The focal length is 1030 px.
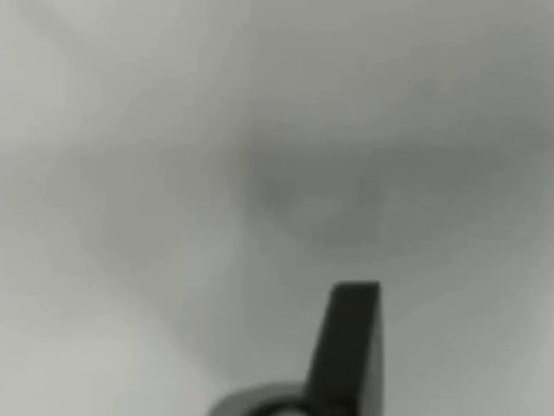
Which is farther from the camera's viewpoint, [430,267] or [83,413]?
[83,413]

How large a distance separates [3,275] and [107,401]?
0.04 meters

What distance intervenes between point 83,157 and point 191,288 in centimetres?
4.5

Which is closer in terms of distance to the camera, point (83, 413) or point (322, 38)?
point (322, 38)

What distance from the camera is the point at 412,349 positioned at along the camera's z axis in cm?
28.5

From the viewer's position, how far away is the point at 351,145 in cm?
27.7

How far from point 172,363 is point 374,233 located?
69 millimetres

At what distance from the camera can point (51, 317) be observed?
304mm

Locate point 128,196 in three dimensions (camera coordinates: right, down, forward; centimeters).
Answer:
(-3.9, -0.3, 29.2)

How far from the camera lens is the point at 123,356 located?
30.2 cm

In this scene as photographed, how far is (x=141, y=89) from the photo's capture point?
285 millimetres

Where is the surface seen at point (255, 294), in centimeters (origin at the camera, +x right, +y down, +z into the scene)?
(-0.5, 2.4, 29.1)

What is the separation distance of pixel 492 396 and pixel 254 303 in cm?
7.1

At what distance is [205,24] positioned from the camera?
0.28 meters

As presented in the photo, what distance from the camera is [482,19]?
0.863ft

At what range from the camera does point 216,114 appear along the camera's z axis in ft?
0.93

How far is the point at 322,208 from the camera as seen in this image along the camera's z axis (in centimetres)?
28.2

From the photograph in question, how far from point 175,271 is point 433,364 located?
2.98 inches

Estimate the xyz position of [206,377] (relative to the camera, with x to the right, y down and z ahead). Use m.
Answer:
(-0.019, 0.048, 0.299)

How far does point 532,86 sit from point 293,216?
73 mm

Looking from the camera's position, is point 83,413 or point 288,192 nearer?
point 288,192
